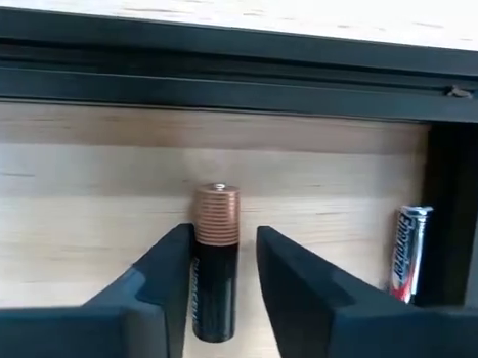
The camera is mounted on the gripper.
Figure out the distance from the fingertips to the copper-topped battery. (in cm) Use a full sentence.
The gap from the gripper tips to the copper-topped battery is around 2.1 cm.
